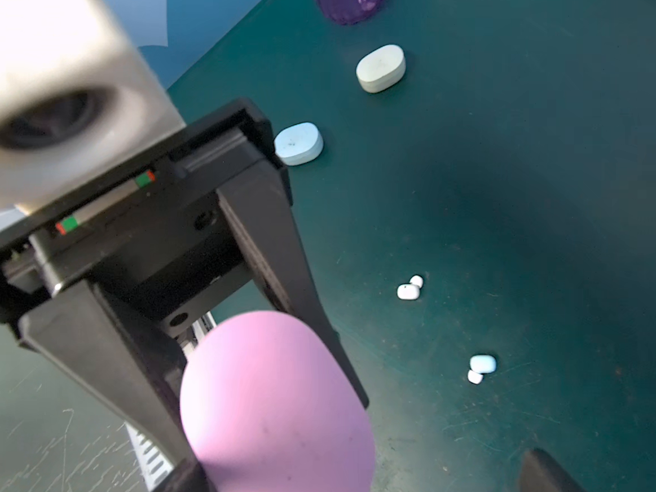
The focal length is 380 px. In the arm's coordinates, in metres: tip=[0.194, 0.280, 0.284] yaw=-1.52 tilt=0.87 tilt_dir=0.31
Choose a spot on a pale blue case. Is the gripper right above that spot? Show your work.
Pale blue case: pixel (298, 143)
Spot straight below the gripper: (370, 481)
Offset right in the picture: about -0.146 m
Offset up in the picture: about 0.306 m
Picture right, in the arm's axes = (cos(yaw), sin(yaw)) = (cos(-1.52), sin(-1.52)) = (0.051, -0.999)
Picture up, in the arm's axes = (-sin(yaw), cos(yaw)) = (0.999, 0.051)
Move = offset right * picture right + offset up * picture up = -0.146 * (0.051, -0.999) + 0.306 * (0.999, 0.051) = (0.298, 0.161) m
New position = tip + move = (0.194, 0.280) + (0.298, 0.161) = (0.492, 0.441) m
Length of the move = sqrt(0.298^2 + 0.161^2) = 0.339 m
Lined up (within 0.02 m)? 0.339 >= 0.02, so no
